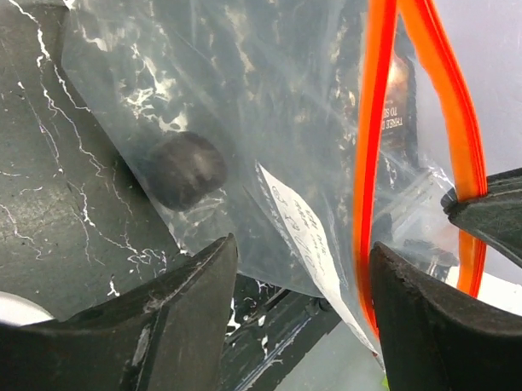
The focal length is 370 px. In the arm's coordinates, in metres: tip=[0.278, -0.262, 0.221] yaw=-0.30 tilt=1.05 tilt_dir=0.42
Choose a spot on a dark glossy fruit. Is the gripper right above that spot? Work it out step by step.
Dark glossy fruit: at (185, 167)
Going straight down, the gripper lands at: (84, 179)
Error right in the picture ~ 0.082 m
Error up in the picture ~ -0.003 m
Picture right, in the arm's axes = (cos(yaw), sin(yaw)) = (cos(-0.30), sin(-0.30)) = (0.955, -0.296)
Picture up, in the arm's axes = (-sin(yaw), cos(yaw)) = (0.296, 0.955)
Move = error right * picture right + error up * picture up = 0.082 * (0.955, -0.296) + (-0.003) * (0.296, 0.955) = (0.077, -0.027) m
Target = tip + move = (0.278, -0.262) + (0.077, -0.027) = (0.355, -0.289) m
Distance to move = sqrt(0.077**2 + (-0.027)**2) = 0.082 m
Lined up (within 0.02 m)? 0.082 >= 0.02, so no
